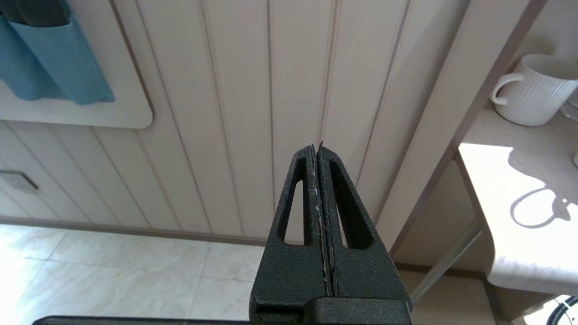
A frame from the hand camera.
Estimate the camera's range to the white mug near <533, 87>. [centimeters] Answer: 46.6 cm
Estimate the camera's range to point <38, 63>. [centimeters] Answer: 58.4 cm
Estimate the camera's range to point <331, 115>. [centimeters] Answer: 66.5 cm
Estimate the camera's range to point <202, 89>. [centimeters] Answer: 63.8 cm
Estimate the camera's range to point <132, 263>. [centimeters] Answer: 102.7 cm
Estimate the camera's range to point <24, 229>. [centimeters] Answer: 113.2 cm
